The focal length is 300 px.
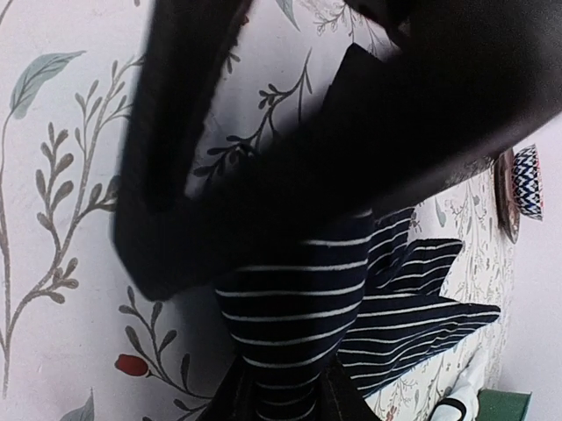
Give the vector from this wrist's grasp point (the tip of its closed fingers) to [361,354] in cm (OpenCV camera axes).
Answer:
(3.4, 1.4, 2.8)

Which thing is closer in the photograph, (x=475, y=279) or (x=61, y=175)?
(x=61, y=175)

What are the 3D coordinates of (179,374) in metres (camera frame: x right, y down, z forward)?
(-0.034, 0.054, 0.084)

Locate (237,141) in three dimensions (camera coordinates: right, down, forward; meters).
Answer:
(-0.016, -0.023, 0.102)

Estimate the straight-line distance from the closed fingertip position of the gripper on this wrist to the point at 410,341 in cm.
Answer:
7.9

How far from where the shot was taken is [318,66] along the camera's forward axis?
130mm

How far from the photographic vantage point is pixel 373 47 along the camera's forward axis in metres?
0.163

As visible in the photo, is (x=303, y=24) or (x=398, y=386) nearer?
(x=303, y=24)

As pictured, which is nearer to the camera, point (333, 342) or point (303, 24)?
point (333, 342)

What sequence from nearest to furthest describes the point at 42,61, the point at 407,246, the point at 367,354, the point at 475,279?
the point at 42,61 < the point at 367,354 < the point at 407,246 < the point at 475,279

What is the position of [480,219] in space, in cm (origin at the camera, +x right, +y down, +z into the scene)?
(21.8, 1.3, 28.0)

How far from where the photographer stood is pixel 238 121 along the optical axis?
0.103m

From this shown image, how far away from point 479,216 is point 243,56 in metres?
0.293

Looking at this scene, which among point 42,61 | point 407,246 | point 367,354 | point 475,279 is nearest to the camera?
point 42,61

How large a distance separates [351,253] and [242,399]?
0.048 metres

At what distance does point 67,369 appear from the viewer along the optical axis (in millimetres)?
62

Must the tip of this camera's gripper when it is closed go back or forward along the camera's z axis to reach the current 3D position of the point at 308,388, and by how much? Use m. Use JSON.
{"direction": "back", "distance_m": 0.022}

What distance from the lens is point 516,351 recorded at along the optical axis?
429 millimetres

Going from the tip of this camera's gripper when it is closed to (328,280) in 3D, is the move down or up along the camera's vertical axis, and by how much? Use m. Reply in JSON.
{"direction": "up", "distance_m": 0.034}

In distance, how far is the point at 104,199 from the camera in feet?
0.243

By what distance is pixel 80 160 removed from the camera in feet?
0.229

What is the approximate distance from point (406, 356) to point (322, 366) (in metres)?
0.094

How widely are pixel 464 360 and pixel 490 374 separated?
224 millimetres

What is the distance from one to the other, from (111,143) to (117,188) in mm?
13

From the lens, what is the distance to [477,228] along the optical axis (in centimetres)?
27.0

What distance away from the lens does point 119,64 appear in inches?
3.01

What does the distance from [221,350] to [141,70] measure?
0.317ft
